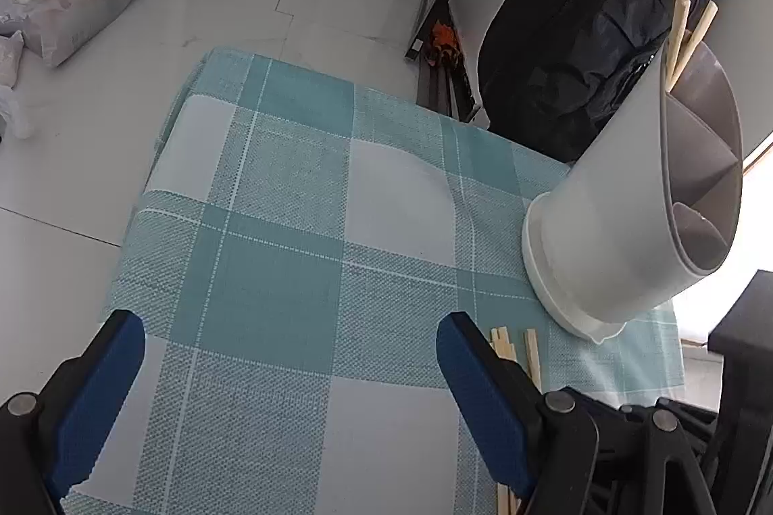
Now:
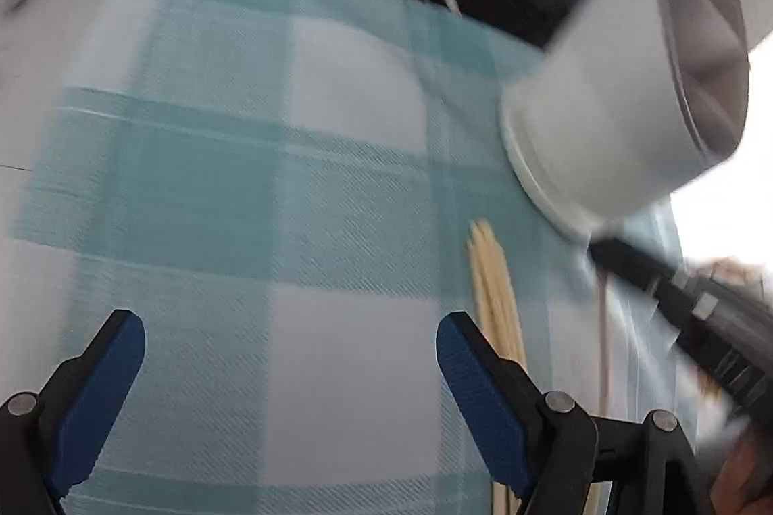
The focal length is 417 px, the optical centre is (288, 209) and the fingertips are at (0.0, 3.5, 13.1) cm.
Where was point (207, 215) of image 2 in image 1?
[276, 315]
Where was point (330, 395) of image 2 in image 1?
[371, 466]
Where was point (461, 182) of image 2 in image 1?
[485, 290]
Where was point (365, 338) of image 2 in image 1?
[400, 422]
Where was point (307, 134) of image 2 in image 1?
[359, 248]
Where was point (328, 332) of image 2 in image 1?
[372, 416]
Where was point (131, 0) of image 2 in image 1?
[206, 109]
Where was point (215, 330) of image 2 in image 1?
[280, 411]
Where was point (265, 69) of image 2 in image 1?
[325, 187]
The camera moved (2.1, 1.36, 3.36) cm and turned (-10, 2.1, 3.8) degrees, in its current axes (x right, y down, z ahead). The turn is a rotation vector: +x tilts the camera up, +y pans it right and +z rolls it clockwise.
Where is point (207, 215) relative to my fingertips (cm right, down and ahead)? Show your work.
Match in image 1: (276, 315)
Lens distortion: small
Corrected for the turn = (276, 315) rotated by (10, -2.1, -3.8) degrees = (266, 241)
Parallax in x = 266 - 207 = 59 px
Pixels from centre = 266 - 288 = -22 px
Depth = (focal length · move right - pixels from centre · move ahead) / parallax = (417 · 2.1 - (-22) · 3.36) / 59 = (875.7 - (-73.92)) / 59 = 949.62 / 59 = 16.1 cm
Right of the camera = (x - centre x) · depth / focal length = (207 - 288) · 16.1 / 417 = -3.1 cm
Down from the camera = (y - centre y) · depth / focal length = (215 - 209) · 16.1 / 417 = 0.2 cm
From the fingertips = (right, down, depth) - fingertips = (-3.1, 0.2, 16.1) - (0.0, 3.5, 13.1) = (-3.1, -3.3, 3.0) cm
Between the fingers? no
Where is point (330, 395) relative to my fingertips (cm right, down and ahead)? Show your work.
Match in image 1: (371, 466)
Lens distortion: too large to triangulate
Depth by eye ≈ 13.9 cm
Right of the camera ≈ 1.5 cm
Down from the camera ≈ 6.7 cm
From the fingertips = (right, down, depth) - fingertips = (1.5, 6.7, 13.9) - (0.0, 3.5, 13.1) = (1.5, 3.2, 0.8) cm
Between the fingers? no
